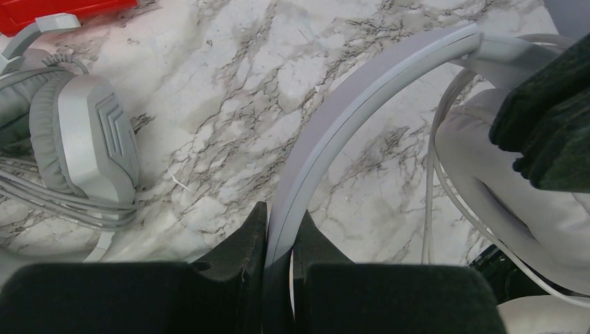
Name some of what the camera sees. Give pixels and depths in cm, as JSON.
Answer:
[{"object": "plain white over-ear headset", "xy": [362, 97], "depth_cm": 8.4}]

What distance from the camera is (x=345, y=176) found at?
1.224ft

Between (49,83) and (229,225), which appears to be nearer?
(49,83)

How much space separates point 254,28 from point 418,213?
309mm

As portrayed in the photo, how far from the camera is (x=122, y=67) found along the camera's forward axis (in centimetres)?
31.8

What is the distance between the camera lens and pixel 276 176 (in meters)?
0.354

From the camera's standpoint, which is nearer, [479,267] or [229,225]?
[229,225]

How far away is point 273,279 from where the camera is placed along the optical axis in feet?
0.309

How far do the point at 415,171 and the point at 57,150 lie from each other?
1.230 ft

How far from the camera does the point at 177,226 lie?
33.0 centimetres

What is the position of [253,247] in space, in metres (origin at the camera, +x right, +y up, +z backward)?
(-0.013, -0.023, -0.089)

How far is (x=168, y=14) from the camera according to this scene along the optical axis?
32.8 centimetres

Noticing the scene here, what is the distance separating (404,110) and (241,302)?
1.240ft

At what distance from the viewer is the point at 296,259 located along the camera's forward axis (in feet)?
0.264

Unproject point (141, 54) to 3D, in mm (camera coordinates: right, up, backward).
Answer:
(-169, 125, -322)

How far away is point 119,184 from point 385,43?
13.51 inches

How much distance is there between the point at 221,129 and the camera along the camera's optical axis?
1.117 feet

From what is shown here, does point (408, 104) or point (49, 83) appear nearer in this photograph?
point (49, 83)
